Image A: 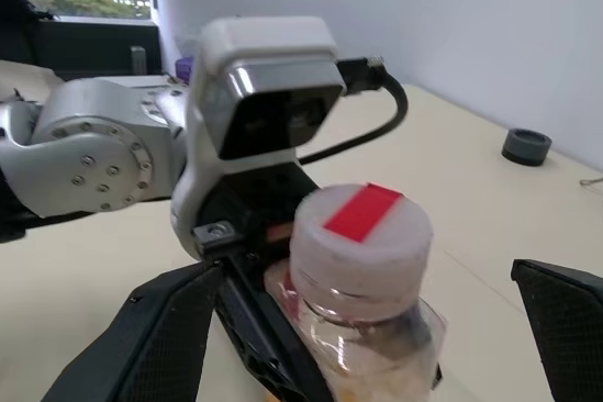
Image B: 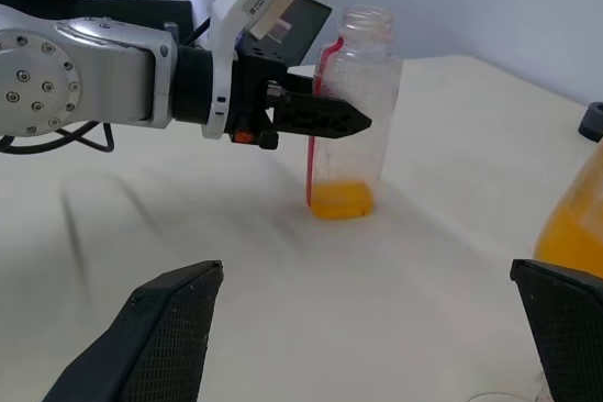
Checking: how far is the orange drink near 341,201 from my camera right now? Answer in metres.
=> 0.37 meters
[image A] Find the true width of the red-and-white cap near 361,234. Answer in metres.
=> 0.04 meters
